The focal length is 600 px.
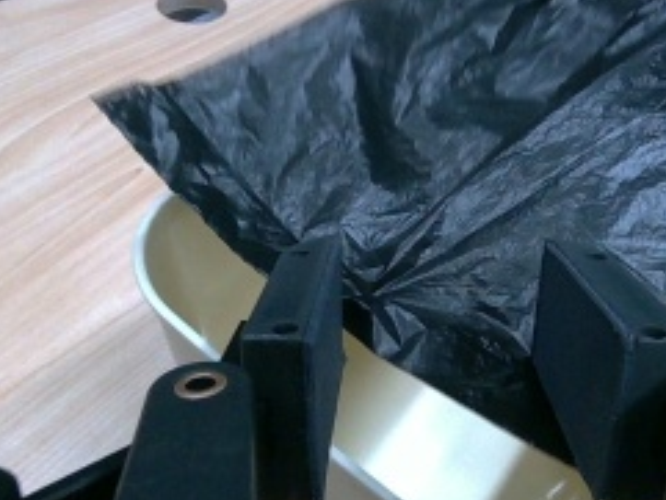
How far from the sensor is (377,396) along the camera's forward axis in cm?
26.3

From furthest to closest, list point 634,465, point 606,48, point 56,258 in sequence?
point 56,258 → point 606,48 → point 634,465

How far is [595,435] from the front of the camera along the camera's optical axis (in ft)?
0.258

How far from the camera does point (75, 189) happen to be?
0.333 m

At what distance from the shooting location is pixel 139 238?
0.128m

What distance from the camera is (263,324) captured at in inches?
3.08

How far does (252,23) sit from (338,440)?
0.321m

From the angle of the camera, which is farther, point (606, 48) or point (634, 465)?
point (606, 48)

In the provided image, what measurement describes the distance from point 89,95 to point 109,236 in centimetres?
11.6

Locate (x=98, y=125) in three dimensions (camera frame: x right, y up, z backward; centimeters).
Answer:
(-13.6, 7.2, -36.6)

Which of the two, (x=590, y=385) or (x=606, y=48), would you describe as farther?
(x=606, y=48)

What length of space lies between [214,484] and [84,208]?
0.969 ft

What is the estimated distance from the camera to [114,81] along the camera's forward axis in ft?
1.287

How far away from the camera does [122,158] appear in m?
0.350

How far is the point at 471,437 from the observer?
0.255 m

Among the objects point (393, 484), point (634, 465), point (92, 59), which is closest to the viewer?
point (634, 465)

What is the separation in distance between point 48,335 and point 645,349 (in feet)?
0.871

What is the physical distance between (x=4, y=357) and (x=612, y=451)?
0.263m

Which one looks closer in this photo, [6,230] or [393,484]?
[393,484]

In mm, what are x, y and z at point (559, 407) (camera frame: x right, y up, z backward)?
(36, -25, -92)

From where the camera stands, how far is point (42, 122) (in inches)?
14.28

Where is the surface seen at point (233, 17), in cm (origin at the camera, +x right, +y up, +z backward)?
(-7.1, 16.9, -45.0)

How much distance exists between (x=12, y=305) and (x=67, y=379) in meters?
0.049
